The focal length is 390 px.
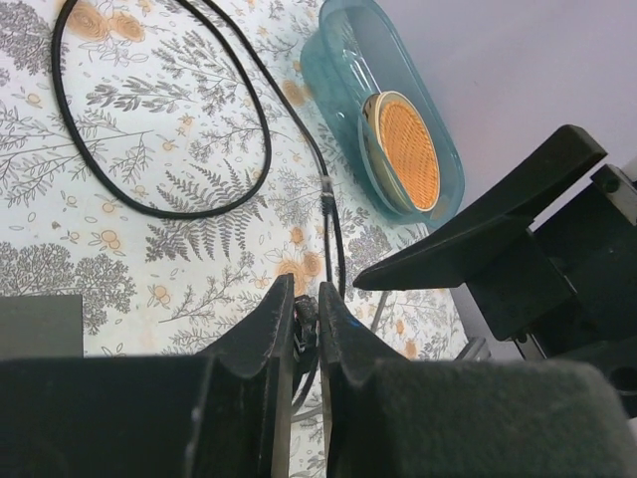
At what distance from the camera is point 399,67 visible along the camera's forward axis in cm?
67.8

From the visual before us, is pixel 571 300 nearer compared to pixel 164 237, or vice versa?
pixel 571 300

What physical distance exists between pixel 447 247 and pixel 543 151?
6.1 centimetres

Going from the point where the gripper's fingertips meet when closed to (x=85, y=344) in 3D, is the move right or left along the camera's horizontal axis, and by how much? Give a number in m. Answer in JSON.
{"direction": "left", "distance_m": 0.159}

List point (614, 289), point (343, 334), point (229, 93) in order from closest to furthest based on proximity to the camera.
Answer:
point (343, 334), point (614, 289), point (229, 93)

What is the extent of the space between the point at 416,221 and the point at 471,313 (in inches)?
11.13

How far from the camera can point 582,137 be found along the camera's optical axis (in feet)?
0.539

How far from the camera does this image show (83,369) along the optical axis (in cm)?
3.3

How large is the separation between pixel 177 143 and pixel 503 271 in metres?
0.308

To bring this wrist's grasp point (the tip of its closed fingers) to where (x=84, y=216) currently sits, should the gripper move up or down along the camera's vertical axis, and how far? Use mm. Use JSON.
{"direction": "up", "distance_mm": 38}

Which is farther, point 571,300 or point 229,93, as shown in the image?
point 229,93

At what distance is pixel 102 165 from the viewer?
12.54 inches

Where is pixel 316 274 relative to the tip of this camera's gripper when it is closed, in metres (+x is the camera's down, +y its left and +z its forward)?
(0.020, -0.008, 0.319)

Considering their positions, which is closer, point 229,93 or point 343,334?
point 343,334

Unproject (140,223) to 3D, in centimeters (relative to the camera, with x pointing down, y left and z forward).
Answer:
(-1.6, 14.4, 32.9)

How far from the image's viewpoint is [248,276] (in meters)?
0.396

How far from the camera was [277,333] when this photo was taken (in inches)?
3.66

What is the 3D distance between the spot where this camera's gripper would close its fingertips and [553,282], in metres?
0.122

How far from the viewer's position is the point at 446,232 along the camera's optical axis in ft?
0.612

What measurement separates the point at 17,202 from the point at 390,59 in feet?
2.006

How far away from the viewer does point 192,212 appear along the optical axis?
36.4cm

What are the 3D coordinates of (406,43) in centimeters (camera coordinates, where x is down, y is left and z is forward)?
(-37.1, -17.9, 72.2)

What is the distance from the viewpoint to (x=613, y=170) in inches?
6.68

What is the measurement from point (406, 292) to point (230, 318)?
32.7 centimetres

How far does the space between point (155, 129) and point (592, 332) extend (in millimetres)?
363

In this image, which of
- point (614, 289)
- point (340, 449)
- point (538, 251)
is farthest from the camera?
point (538, 251)

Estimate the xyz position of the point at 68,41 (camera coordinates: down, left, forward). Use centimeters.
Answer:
(-17.0, 20.5, 32.6)
